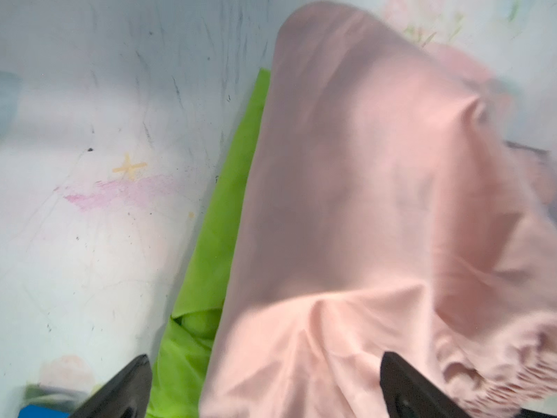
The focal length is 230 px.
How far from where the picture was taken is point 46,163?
0.524ft

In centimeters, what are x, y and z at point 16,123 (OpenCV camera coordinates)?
(-17.7, -5.4, 15.2)

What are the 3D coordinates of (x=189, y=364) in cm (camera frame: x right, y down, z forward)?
(-6.4, 10.4, 15.7)

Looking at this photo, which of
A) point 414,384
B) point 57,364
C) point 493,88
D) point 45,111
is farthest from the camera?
point 493,88

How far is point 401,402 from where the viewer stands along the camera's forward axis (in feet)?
0.250

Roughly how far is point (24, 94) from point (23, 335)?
17.0 centimetres

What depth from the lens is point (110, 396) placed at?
0.063 meters

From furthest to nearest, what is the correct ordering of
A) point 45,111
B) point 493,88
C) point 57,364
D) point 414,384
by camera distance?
point 493,88, point 57,364, point 45,111, point 414,384

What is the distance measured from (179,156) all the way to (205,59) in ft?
0.227

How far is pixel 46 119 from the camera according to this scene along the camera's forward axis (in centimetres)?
15.7

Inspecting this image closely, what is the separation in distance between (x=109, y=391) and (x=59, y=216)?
157mm

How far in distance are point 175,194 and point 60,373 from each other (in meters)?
0.174

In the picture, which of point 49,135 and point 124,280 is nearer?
point 49,135

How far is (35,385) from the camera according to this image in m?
0.174

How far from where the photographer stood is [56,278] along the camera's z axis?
170 millimetres

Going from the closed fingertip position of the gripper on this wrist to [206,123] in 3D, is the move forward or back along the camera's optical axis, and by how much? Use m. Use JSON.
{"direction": "forward", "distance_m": 0.095}

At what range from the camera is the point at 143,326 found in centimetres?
19.2

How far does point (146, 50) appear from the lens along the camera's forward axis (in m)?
0.168

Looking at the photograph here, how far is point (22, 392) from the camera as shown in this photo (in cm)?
17.2

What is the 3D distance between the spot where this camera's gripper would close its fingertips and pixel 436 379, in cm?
15.2

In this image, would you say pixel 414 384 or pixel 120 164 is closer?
pixel 414 384

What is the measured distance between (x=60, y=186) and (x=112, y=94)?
0.073 metres

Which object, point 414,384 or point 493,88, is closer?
point 414,384

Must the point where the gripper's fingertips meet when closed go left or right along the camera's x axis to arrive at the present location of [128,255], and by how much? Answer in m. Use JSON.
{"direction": "left", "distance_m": 0.116}

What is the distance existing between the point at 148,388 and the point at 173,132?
15.6 centimetres

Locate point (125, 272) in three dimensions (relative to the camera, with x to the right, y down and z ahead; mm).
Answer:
(-126, 49, 183)

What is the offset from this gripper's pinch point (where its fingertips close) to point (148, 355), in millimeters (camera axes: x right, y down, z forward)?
(-111, 65, 106)
